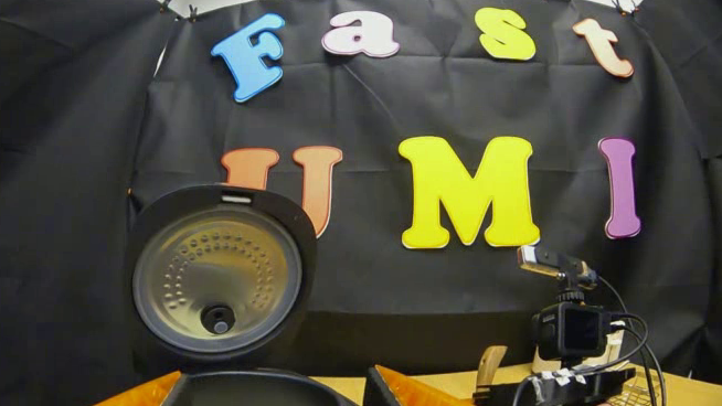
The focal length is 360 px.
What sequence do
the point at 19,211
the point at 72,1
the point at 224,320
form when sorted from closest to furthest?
the point at 224,320 → the point at 19,211 → the point at 72,1

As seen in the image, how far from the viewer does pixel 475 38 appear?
906mm

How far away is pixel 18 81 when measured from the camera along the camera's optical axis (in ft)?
1.637

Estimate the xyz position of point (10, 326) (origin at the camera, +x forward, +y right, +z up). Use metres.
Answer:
(0.444, -0.785, -0.316)

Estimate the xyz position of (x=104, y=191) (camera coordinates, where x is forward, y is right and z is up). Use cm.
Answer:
(75.6, -68.2, 4.9)

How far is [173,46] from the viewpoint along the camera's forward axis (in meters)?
0.998

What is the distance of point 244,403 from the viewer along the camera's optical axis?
0.335 metres

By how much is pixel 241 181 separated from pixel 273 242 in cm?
55.0

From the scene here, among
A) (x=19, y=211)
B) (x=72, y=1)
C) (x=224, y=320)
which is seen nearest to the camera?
(x=224, y=320)

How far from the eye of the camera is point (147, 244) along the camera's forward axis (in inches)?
11.27

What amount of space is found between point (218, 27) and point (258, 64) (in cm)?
30.3

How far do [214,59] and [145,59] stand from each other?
24.0 cm

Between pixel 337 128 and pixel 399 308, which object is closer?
pixel 399 308

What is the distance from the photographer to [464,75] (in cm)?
89.2

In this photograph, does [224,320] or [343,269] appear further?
[343,269]

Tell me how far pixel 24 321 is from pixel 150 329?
0.595m

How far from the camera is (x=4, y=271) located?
0.467m

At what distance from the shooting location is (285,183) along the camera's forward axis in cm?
87.6

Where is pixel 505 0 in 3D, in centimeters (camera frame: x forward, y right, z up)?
(91.5, 52.9, 75.8)

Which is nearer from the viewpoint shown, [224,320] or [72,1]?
[224,320]

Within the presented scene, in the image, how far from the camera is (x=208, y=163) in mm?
894

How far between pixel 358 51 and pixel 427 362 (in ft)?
3.156

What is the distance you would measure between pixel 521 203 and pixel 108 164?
1089 mm
